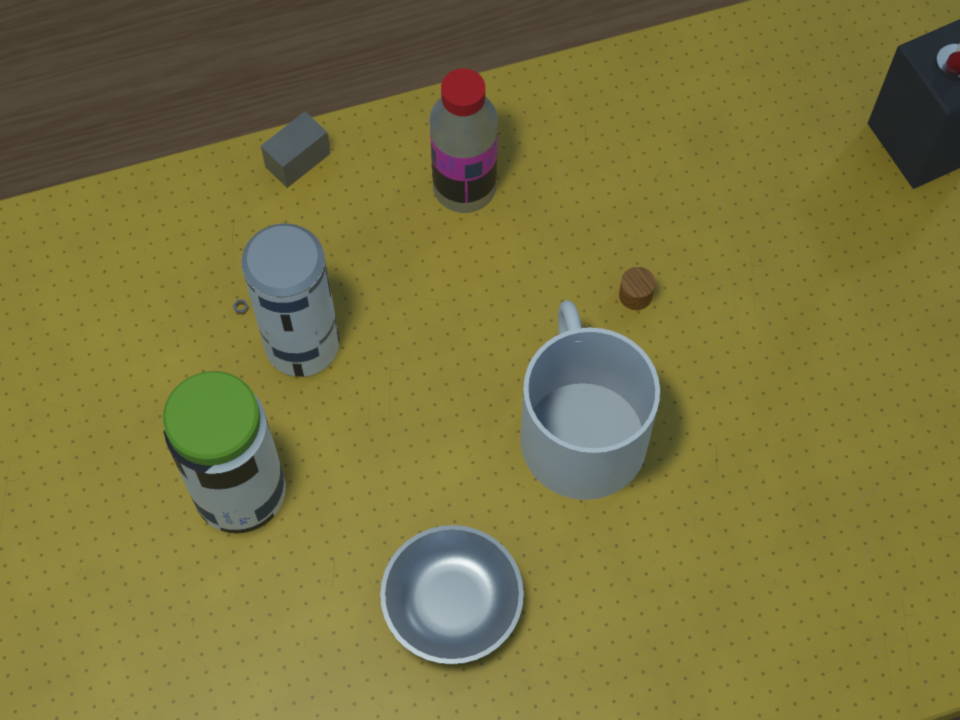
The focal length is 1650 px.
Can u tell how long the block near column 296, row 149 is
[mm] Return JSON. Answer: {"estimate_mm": 50}
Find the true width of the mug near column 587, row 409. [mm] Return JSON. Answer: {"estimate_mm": 91}
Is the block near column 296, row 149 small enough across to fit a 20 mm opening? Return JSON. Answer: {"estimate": false}
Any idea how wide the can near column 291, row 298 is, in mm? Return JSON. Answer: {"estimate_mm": 51}
